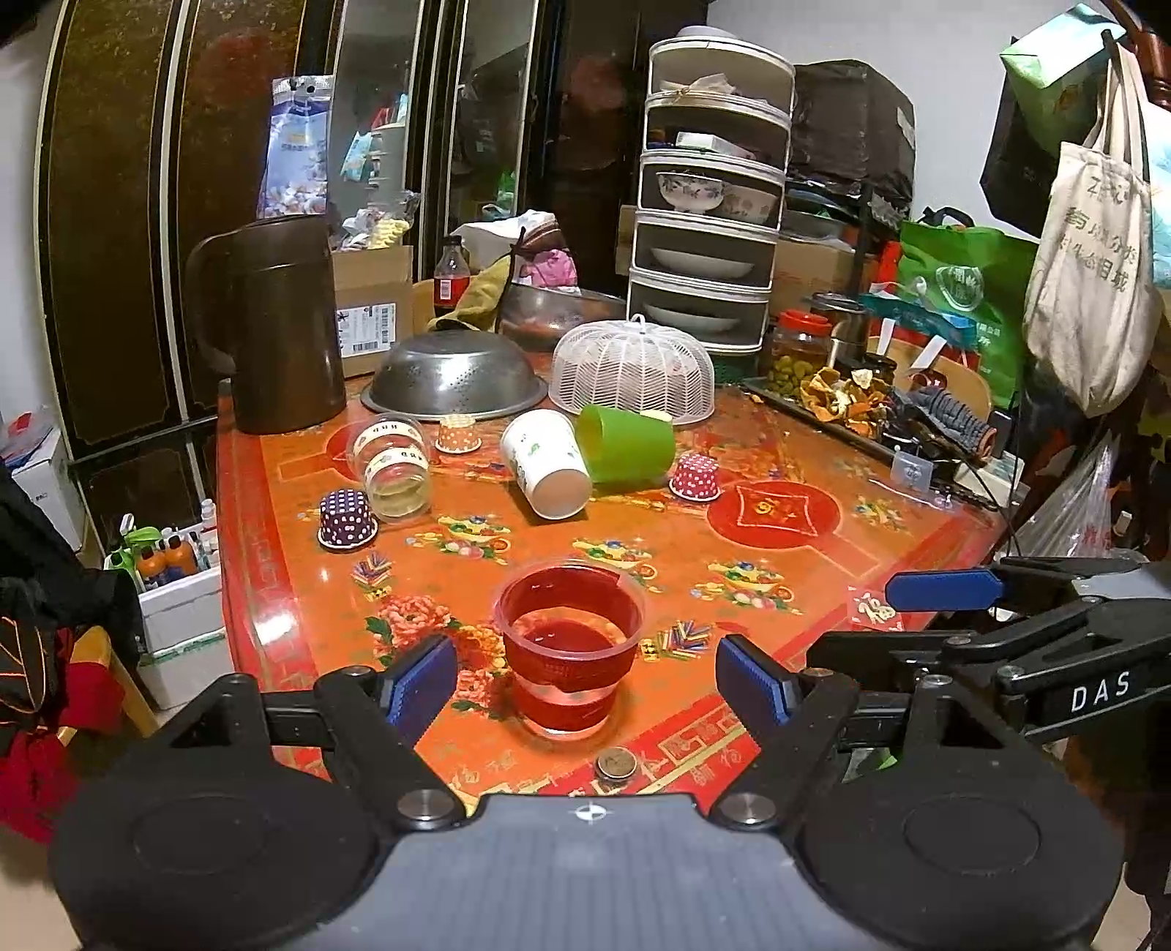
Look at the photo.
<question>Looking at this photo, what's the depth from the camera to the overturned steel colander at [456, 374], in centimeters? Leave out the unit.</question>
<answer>62.5</answer>
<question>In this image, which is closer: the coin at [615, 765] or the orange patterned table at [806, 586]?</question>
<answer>coin</answer>
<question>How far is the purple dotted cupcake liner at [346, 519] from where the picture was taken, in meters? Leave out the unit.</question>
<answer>0.381</answer>
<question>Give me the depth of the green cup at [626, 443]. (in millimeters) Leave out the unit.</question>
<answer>473</answer>
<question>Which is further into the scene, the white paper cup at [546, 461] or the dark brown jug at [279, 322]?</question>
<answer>dark brown jug</answer>
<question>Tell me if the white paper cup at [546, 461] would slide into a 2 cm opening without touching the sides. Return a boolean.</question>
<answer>False</answer>
